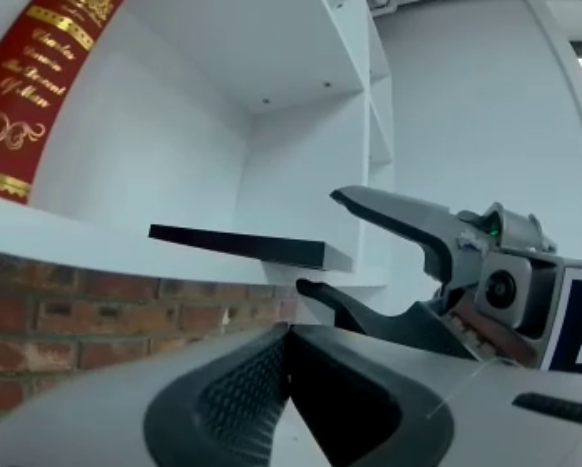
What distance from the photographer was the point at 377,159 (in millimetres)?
650

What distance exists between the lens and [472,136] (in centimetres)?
83.0

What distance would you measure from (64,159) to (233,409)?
1.059 ft

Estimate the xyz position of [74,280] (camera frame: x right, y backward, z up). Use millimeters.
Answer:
(-308, -296, -74)

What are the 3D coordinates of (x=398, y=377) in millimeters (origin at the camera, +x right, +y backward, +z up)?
(32, -68, -43)

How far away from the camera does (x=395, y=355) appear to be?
82mm

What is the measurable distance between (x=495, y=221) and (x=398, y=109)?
1.09 meters

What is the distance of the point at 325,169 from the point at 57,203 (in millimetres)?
378

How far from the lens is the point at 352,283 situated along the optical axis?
34.0cm

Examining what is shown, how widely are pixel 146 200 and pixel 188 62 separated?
241 mm

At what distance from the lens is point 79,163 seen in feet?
0.80

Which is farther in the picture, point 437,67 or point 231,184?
point 437,67

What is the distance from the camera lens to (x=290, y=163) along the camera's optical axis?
0.44m

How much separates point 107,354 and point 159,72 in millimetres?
451

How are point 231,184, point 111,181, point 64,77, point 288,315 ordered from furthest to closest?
point 288,315 → point 231,184 → point 111,181 → point 64,77

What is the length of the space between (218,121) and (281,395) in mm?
445

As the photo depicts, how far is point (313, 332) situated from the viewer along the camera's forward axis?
10.2 centimetres

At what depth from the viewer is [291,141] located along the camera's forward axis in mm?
448

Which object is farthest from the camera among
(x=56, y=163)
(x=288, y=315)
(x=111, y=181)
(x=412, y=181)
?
(x=412, y=181)

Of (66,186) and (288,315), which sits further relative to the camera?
(288,315)

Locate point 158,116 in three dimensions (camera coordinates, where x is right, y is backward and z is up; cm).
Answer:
(-19.9, -32.5, 17.2)

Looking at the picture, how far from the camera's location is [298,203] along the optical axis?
41.7 cm

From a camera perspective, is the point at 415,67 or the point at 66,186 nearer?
the point at 66,186
